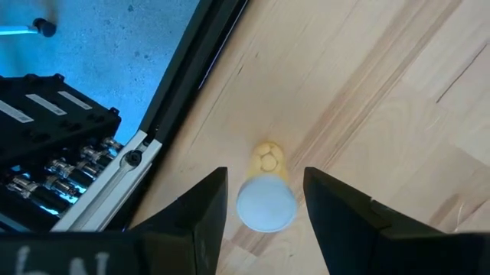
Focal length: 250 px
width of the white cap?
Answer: about 1.0 inches
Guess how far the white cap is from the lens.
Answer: about 4.2 inches
